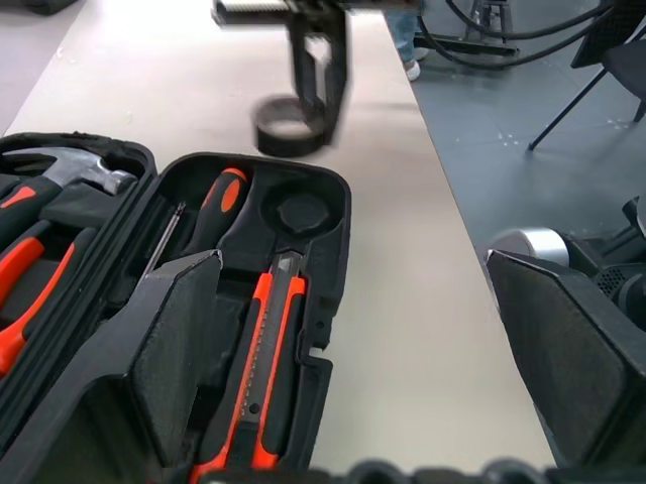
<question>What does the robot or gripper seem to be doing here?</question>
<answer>Handling items from a tool kit</answer>
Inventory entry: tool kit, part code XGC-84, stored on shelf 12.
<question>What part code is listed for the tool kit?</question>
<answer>XGC-84</answer>
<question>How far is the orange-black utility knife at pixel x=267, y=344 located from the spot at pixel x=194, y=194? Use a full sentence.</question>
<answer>As the crow flies, the orange-black utility knife at pixel x=267, y=344 to the spot at pixel x=194, y=194 is 13.2 centimetres.</answer>
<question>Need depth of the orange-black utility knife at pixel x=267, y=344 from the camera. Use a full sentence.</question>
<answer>Looking through the camera, the orange-black utility knife at pixel x=267, y=344 is about 21.4 centimetres away.</answer>
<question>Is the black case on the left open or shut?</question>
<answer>Open</answer>
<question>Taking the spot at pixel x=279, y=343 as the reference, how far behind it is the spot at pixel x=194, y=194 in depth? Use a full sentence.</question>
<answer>The spot at pixel x=194, y=194 is farther from the camera than the spot at pixel x=279, y=343 by 7.3 centimetres.</answer>
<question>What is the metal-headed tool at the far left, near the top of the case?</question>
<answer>A hammer</answer>
